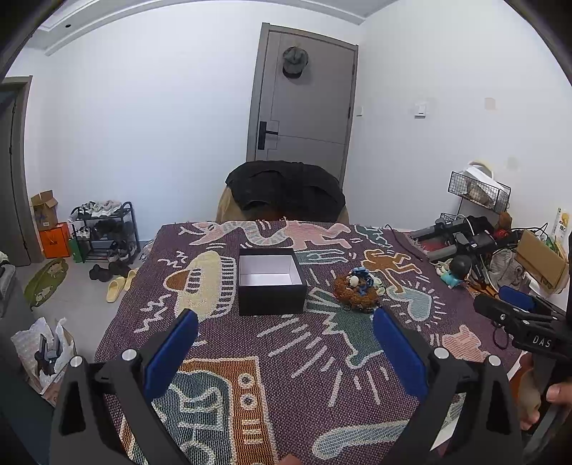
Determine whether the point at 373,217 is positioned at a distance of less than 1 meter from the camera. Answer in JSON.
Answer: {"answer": false}
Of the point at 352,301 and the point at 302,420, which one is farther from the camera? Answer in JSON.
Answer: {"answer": "point at 352,301"}
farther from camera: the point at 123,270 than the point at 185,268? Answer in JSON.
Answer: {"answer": true}
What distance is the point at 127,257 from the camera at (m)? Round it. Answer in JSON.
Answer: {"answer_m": 1.52}
